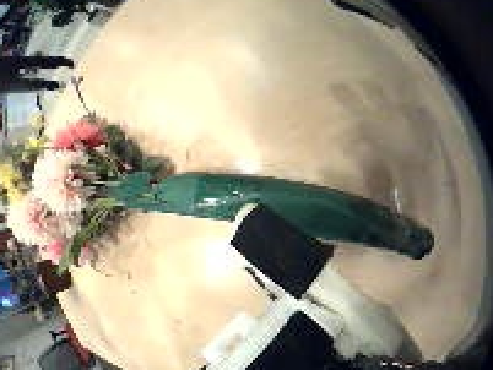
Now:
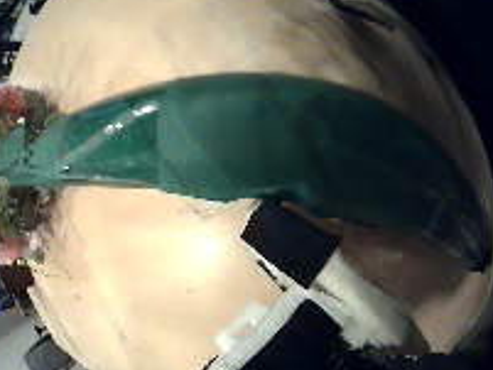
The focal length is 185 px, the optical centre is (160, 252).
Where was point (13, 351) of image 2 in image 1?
[27, 354]
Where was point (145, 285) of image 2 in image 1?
[210, 279]
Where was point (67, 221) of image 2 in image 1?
[139, 233]
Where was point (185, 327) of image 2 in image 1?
[237, 306]
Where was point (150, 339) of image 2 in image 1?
[205, 321]
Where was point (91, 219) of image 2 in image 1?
[168, 232]
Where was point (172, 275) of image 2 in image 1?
[232, 271]
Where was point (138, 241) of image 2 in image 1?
[209, 249]
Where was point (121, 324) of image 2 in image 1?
[178, 313]
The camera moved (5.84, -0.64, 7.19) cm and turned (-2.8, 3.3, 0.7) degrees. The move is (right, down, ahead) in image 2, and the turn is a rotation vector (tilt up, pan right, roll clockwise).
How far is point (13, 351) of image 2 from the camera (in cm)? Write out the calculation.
Match in image 1: (27, 354)
Lens distortion: too large to triangulate
Estimated depth ≈ 189.8 cm
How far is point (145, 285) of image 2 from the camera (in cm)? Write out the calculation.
Match in image 1: (210, 279)
Lens distortion: small
Corrected for the turn = (210, 279) rotated by (2.8, -3.3, -0.7) degrees = (199, 269)
Parallax in x = 199 − 145 = 54 px
Pixels from centre = 199 − 160 = 39 px
Depth = (focal length × move right − pixels from centre × move ahead) / parallax = (185 × 5.84 − 39 × 7.19) / 54 = (1080.4 − 280.41) / 54 = 799.99 / 54 = 14.8 cm
